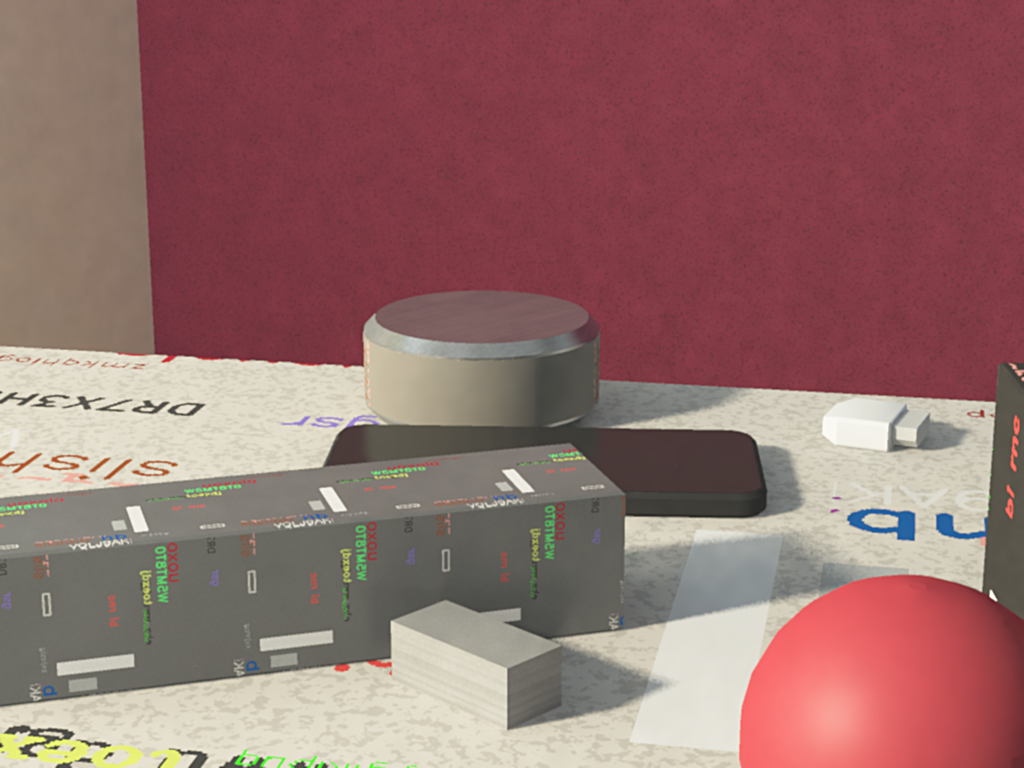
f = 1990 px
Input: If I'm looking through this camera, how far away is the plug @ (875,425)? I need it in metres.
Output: 0.677
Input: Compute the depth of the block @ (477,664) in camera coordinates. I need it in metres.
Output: 0.479
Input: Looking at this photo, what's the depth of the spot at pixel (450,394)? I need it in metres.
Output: 0.683
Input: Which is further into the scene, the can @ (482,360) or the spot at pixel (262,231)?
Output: spot at pixel (262,231)
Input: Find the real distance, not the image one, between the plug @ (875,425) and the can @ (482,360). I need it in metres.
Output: 0.135
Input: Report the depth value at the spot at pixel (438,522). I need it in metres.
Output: 0.509
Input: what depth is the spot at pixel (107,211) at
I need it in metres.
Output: 3.648
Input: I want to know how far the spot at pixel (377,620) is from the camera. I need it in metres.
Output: 0.511
